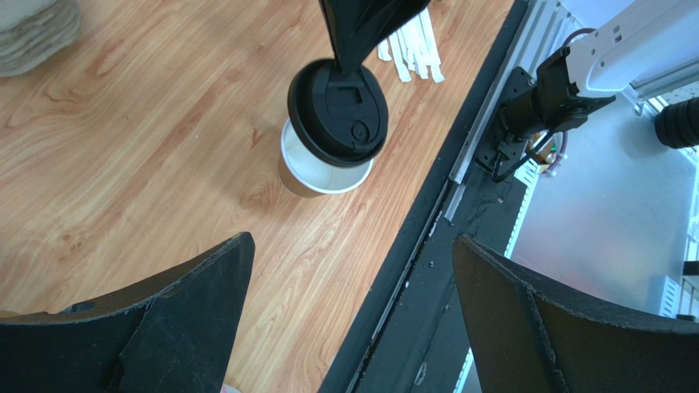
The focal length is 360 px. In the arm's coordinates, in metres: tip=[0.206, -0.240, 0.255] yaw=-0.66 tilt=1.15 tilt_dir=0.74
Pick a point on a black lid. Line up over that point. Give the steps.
Black lid: at (338, 109)
Where the gripper would land: (268, 270)
Error right in the picture ≈ 0.021 m
Error up in the picture ≈ 0.110 m
Picture right, in the arm's axes = (cos(yaw), sin(yaw)) = (cos(-0.66), sin(-0.66)) = (0.790, -0.613)
Picture up, in the arm's axes = (-sin(yaw), cos(yaw)) = (0.613, 0.790)
Move = error right × picture right + error up × picture up = 0.021 × (0.790, -0.613) + 0.110 × (0.613, 0.790) = (0.084, 0.074) m
New position = tip + move = (0.206, -0.240) + (0.084, 0.074) = (0.290, -0.166) m
Distance to move = √(0.084² + 0.074²) = 0.112 m
Lined up already (within 0.02 m)? 0.112 ≥ 0.02, so no
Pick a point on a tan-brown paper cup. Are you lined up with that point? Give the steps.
Tan-brown paper cup: at (312, 178)
Where the gripper would land: (268, 270)
Error right in the picture ≈ 0.019 m
Error up in the picture ≈ 0.077 m
Picture right, in the arm's axes = (cos(yaw), sin(yaw)) = (cos(-0.66), sin(-0.66)) = (0.790, -0.613)
Picture up, in the arm's axes = (-sin(yaw), cos(yaw)) = (0.613, 0.790)
Move = error right × picture right + error up × picture up = 0.019 × (0.790, -0.613) + 0.077 × (0.613, 0.790) = (0.062, 0.049) m
New position = tip + move = (0.206, -0.240) + (0.062, 0.049) = (0.268, -0.191) m
Distance to move = √(0.062² + 0.049²) = 0.079 m
Lined up (within 0.02 m)? 0.079 ≥ 0.02, so no
